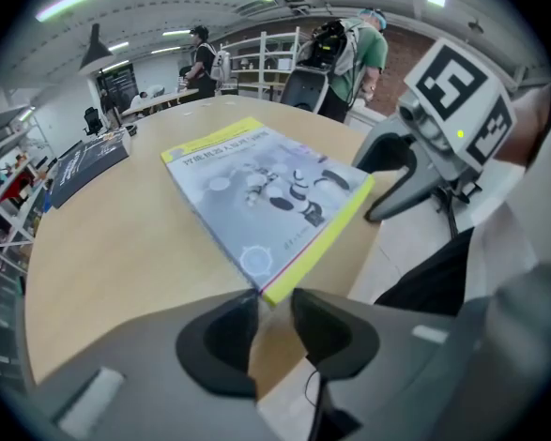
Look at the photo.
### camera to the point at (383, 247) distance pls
103.9 cm

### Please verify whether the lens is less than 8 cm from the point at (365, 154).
no

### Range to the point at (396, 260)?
98.0 cm

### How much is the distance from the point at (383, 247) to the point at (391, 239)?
17.6 cm

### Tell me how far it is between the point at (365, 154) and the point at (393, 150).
3.7 cm

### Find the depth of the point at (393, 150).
13.7 cm

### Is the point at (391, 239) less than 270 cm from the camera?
yes

